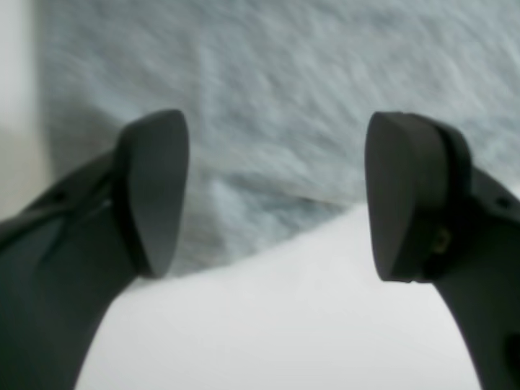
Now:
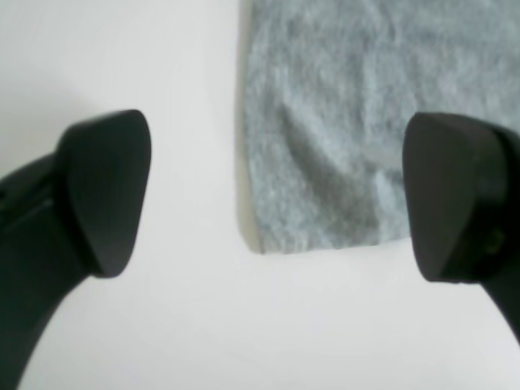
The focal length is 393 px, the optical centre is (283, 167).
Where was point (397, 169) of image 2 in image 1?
[244, 170]
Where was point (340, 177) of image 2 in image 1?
hidden
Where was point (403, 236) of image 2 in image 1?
[263, 248]
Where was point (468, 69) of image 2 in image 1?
[328, 35]
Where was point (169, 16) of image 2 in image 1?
out of view
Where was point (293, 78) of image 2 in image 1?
[108, 71]
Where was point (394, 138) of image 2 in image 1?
[246, 133]
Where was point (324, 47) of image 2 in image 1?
[147, 28]
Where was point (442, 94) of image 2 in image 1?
[299, 70]
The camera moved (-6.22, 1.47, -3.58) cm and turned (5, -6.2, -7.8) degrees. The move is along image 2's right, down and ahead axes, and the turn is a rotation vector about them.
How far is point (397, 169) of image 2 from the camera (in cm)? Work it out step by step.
Match in image 1: (244, 170)
Lens distortion: small
Without the rotation = (244, 170) rotated by (-5, 6.2, 7.8) degrees = (284, 202)
Shift in x = 284 - 397 = -113 px
Pixels from centre = 284 - 283 = 1 px
Depth = (focal length * move right - pixels from centre * move ahead) / shift = (393 * (-6.22) - 1 * (-3.58)) / (-113) = (-2444.46 - (-3.58)) / (-113) = -2440.88 / (-113) = 21.6 cm
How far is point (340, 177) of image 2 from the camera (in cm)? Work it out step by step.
Match in image 1: hidden, so can't triangulate
Estimated depth ~ 21.3 cm
